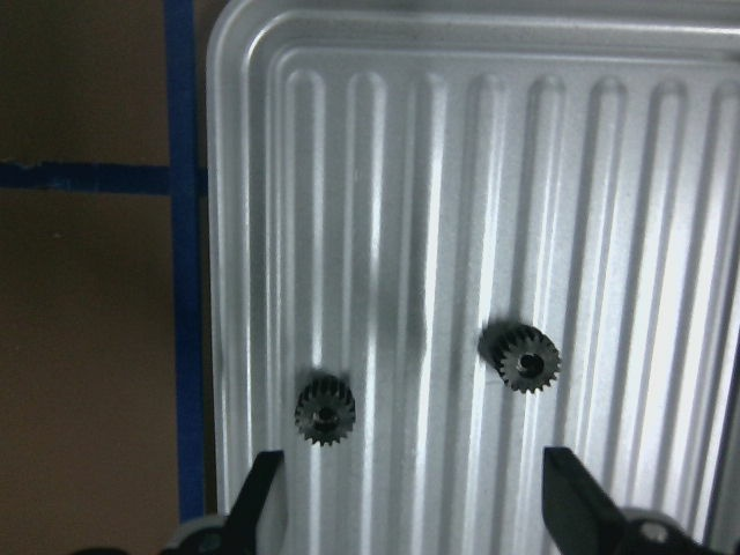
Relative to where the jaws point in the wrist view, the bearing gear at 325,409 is 0.6 centimeters up.
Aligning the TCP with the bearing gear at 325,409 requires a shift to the left.
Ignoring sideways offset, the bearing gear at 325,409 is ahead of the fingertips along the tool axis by 3.6 centimeters.
